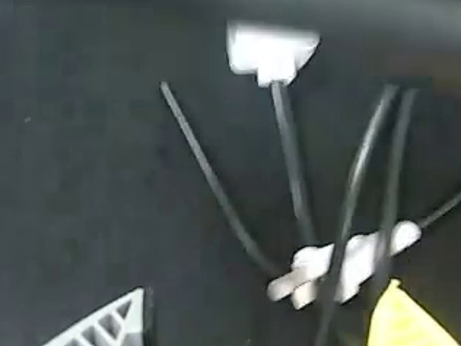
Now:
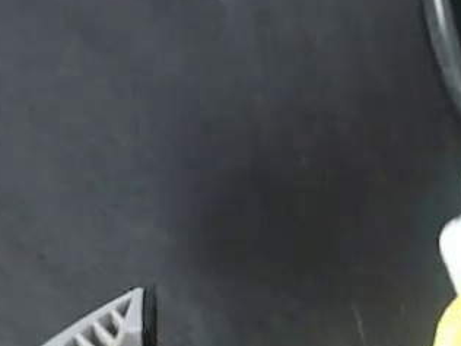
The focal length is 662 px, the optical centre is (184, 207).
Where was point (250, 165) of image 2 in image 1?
[33, 237]
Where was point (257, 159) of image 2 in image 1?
[38, 234]
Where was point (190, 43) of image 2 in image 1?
[14, 158]
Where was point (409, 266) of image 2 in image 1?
hidden
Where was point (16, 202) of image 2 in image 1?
out of view
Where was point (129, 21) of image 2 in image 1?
out of view
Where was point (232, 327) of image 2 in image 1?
out of view
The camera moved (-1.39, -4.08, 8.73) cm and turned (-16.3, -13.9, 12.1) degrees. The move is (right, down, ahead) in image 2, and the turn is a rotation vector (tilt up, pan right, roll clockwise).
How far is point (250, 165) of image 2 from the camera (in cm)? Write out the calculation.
Same point in image 1: (33, 237)
Lens distortion: small
Corrected for the turn = (33, 237) rotated by (16.3, 13.9, -12.1) degrees = (184, 62)
Disparity in y = 62 - 165 = -103 px
Pixels from centre = 62 - 207 = -145 px
Depth = (focal length × move down - pixels from centre × move ahead) / disparity = (662 × (-4.08) - (-145) × 8.73) / (-103) = (-2700.96 - (-1265.85)) / (-103) = -1435.11 / (-103) = 13.9 cm
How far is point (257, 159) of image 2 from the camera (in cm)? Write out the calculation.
Same point in image 1: (38, 234)
Lens distortion: small
Corrected for the turn = (38, 234) rotated by (16.3, 13.9, -12.1) degrees = (188, 58)
Disparity in y = 58 - 159 = -101 px
Pixels from centre = 58 - 207 = -149 px
Depth = (focal length × move down - pixels from centre × move ahead) / disparity = (662 × (-4.08) - (-149) × 8.73) / (-101) = (-2700.96 - (-1300.77)) / (-101) = -1400.19 / (-101) = 13.9 cm
